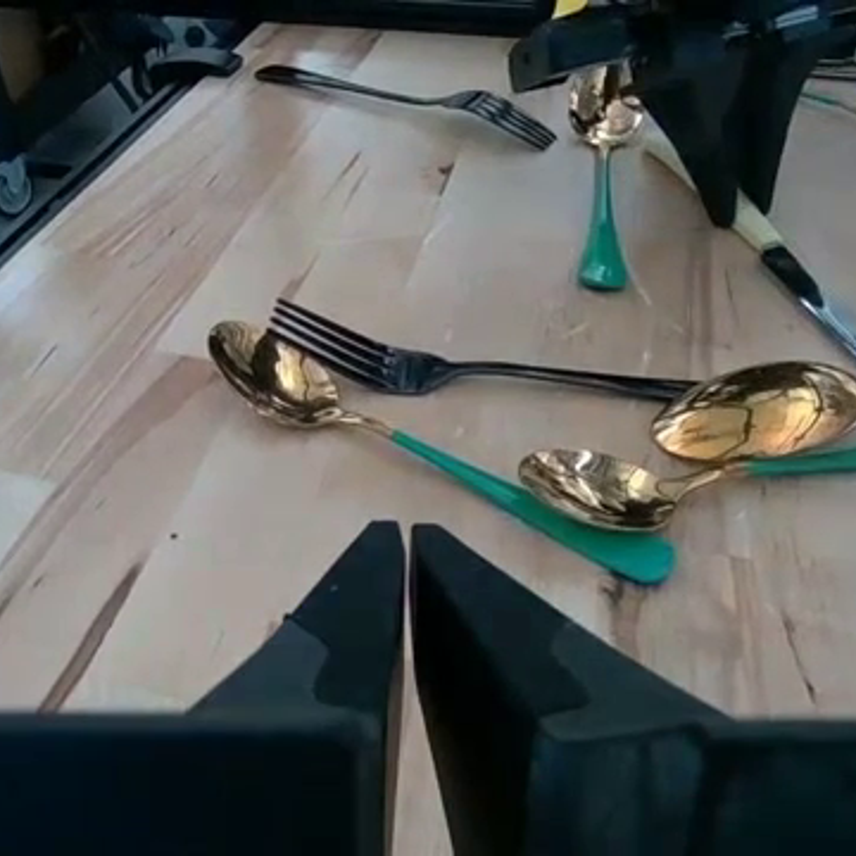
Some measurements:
In a straight line, how far is the gold-and-green spoons located at (x=410, y=441) from the fingertips? Measure in metres. The gap from the gripper tips to the gold-and-green spoons located at (x=410, y=441) is around 0.155 m.
